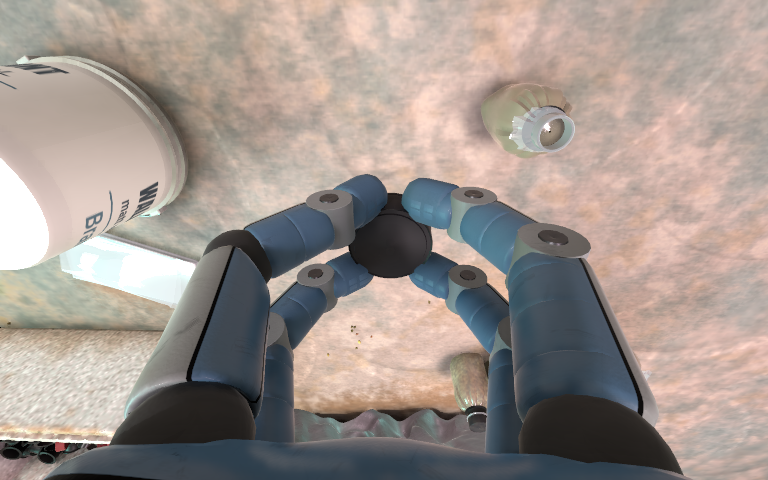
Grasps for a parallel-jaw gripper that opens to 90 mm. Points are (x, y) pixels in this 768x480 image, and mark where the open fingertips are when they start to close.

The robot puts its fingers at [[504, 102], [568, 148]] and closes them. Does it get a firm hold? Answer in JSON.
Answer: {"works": true}

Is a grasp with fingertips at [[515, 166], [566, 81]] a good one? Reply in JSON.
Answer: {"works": true}

